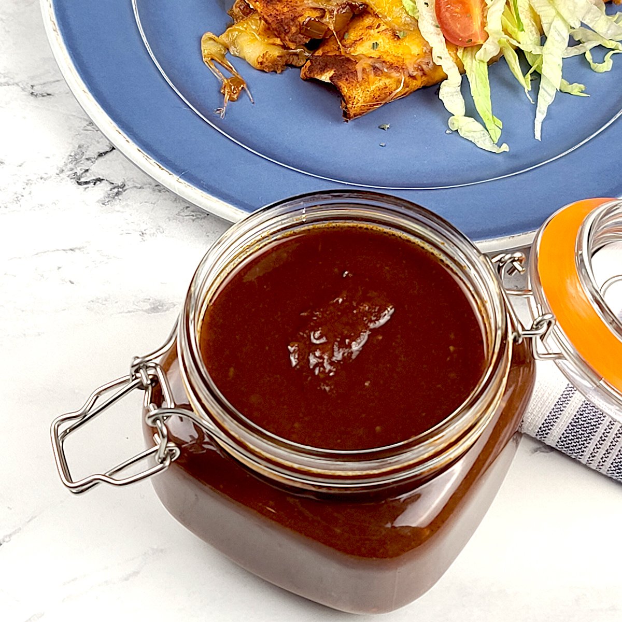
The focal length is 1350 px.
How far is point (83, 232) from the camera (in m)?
0.572
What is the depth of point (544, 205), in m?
0.553
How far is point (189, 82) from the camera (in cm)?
60.9
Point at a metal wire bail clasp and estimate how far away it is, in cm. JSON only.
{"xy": [105, 400], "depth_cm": 41.6}
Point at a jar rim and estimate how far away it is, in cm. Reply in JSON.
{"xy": [341, 460], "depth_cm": 37.7}
